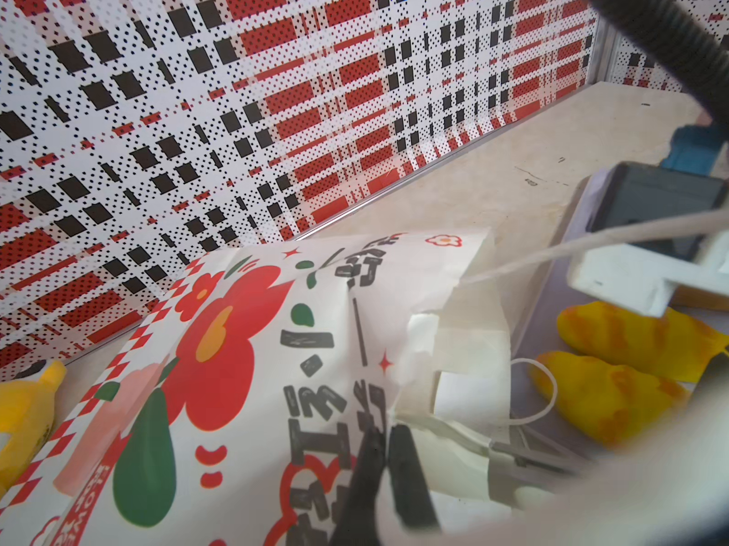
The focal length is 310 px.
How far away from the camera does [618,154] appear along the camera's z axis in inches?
17.30

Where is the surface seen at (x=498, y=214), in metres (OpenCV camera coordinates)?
(0.189, -0.077, 0.416)

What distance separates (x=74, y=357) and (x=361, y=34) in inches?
23.37

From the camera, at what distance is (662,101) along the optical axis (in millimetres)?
513

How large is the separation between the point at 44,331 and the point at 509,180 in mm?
677

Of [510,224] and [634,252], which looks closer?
[634,252]

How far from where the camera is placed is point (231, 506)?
0.11m

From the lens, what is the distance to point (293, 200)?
522mm

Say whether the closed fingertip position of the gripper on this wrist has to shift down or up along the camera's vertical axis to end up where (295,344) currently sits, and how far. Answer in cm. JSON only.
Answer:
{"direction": "up", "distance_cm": 2.2}

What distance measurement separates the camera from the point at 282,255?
0.660 feet

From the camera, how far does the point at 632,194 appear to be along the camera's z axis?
94mm

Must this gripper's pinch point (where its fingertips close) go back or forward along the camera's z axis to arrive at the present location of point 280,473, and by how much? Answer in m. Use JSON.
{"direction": "forward", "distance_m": 0.020}

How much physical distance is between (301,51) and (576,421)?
0.49 metres

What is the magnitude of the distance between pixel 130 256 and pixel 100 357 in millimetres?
129

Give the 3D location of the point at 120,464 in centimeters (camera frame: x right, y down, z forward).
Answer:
(-10.4, 7.7, 14.1)

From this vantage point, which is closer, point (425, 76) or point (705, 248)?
point (705, 248)

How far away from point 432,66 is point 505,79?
7.49 inches

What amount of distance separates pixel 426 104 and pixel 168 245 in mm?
472

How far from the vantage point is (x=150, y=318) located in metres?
0.25

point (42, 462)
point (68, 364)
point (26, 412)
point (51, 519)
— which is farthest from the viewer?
point (68, 364)

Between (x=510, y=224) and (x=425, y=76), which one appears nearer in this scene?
(x=510, y=224)

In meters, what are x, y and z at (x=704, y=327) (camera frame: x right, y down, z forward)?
(0.261, 0.039, 0.215)

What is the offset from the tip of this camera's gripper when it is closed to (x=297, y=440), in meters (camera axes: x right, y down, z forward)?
(-0.031, 0.008, 0.023)

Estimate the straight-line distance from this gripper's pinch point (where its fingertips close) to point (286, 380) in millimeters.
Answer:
51

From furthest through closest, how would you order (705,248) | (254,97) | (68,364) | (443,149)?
(443,149) > (68,364) > (254,97) > (705,248)

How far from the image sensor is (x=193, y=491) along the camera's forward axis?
0.12m

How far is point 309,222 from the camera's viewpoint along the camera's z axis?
1.823 feet
